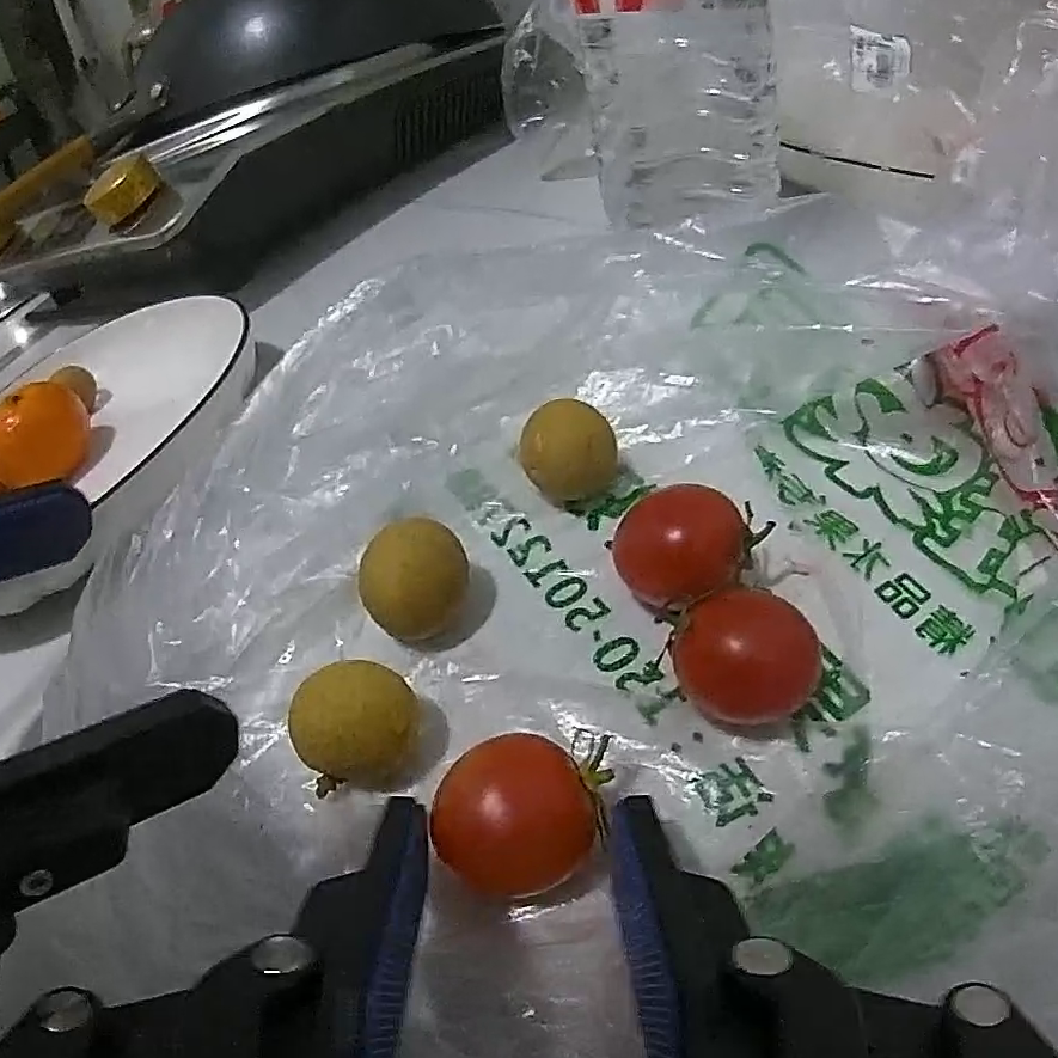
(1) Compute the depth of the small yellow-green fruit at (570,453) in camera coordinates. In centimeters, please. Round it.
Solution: Close to 18cm.
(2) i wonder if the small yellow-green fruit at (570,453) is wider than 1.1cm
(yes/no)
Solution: Yes.
